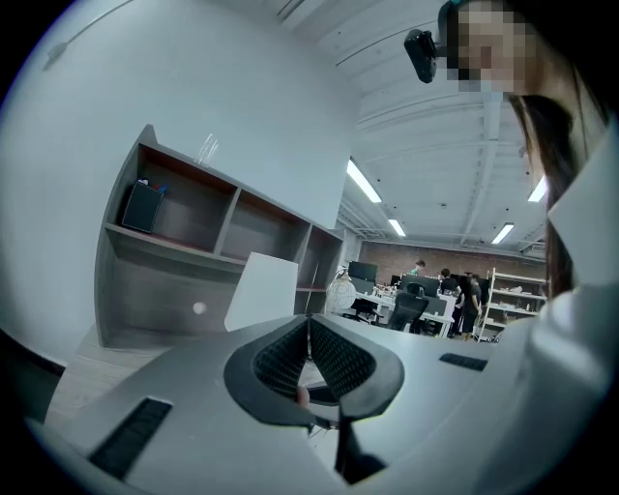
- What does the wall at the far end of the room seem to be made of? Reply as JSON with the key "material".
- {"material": "brick"}
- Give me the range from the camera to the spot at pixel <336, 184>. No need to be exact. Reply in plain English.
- Maybe 0.9 m.
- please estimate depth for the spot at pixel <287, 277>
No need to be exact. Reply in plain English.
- 0.3 m.
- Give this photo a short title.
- Gripper's View of an Office
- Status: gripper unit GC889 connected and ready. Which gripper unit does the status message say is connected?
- The connected gripper unit is GC889.
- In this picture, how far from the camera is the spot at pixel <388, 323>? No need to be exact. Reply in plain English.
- About 1.6 m from the camera.
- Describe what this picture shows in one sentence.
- A fisheye view past a gripper's dark jaws shows a grey shelving unit against a white wall, a person with long hair close by on the right, and an open office with desks and people in the background.
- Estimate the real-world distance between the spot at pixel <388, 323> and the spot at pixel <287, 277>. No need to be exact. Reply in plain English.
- I get 1.9 m.
